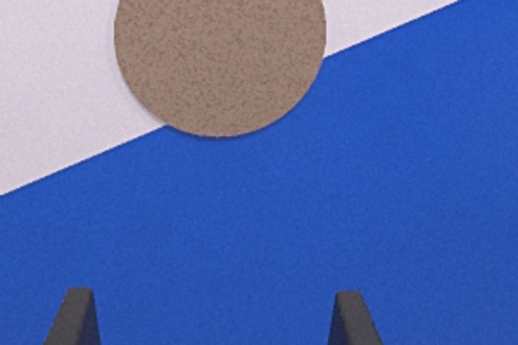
Compared with the jaws, is the surface at (289, 263) on the left or the right? Answer in a sentence.
=> To reach the surface at (289, 263), the hand has to go right.
How far should the end effector advance along its axis to be level with the surface at (289, 263)? Answer in a sentence.
=> Along where the gripper points, the separation between its tips and the surface at (289, 263) is 6.7 inches.
Are my fingertips within 3.9 inches of the coaster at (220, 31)?
=> nope
